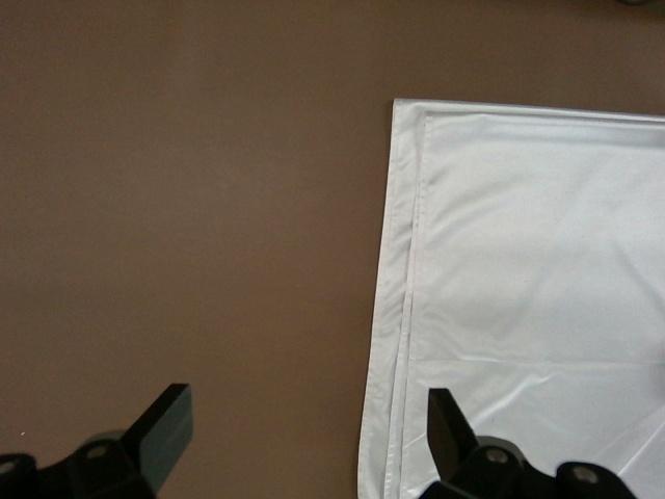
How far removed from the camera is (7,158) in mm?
577

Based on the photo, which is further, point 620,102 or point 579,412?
point 579,412

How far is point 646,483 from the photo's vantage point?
607 mm

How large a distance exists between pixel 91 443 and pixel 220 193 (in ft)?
1.635

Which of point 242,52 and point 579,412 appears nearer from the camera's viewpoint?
point 242,52

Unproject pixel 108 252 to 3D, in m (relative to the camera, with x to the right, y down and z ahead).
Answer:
(-0.333, -0.003, 0.587)

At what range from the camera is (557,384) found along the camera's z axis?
593 millimetres

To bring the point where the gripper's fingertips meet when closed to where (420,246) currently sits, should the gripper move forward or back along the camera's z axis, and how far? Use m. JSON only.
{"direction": "forward", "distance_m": 0.413}

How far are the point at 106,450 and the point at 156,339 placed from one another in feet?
1.768

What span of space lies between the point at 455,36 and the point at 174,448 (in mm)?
597

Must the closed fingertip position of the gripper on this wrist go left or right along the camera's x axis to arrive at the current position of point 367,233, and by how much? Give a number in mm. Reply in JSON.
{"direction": "right", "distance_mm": 56}

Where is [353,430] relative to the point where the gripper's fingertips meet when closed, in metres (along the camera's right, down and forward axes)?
(0.038, 0.205, 0.443)

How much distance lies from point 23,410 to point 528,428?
0.767 meters

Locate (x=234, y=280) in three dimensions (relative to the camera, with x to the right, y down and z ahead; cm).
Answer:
(-14.8, 3.8, 58.9)

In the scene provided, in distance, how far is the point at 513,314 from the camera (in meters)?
0.584

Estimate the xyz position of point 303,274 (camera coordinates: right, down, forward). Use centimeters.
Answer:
(-4.6, 3.0, 58.6)

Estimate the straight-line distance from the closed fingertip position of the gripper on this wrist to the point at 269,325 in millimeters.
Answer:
441

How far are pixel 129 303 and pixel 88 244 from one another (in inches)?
4.07

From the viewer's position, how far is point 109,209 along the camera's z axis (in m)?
0.581

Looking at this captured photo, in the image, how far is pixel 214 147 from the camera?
0.571 meters

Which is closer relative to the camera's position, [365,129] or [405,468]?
[365,129]

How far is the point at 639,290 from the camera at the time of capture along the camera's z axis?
1.897 feet

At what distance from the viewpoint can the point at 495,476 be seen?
9.6 centimetres

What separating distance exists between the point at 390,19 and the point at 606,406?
644 millimetres

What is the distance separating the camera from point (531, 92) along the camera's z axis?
55.6 cm
